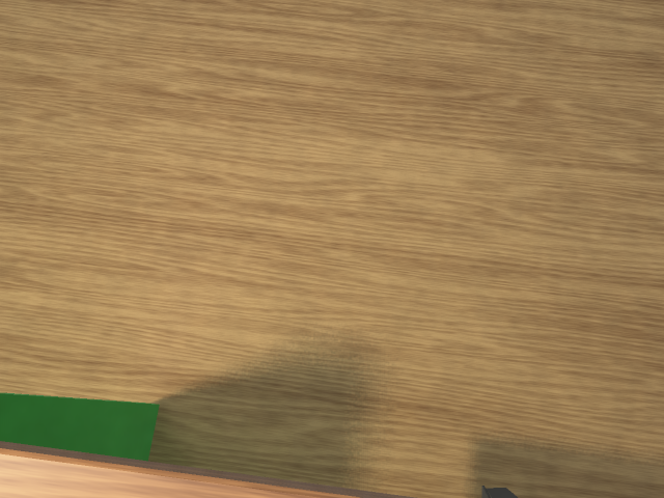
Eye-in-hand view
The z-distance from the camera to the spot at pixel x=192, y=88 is 52.1 inches.
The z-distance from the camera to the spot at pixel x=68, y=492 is 9.3 inches.
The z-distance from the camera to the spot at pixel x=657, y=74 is 52.5 inches.
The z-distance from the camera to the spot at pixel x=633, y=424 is 43.8 inches.
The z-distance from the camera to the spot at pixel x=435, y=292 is 46.7 inches.
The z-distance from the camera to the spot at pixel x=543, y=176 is 49.6 inches.
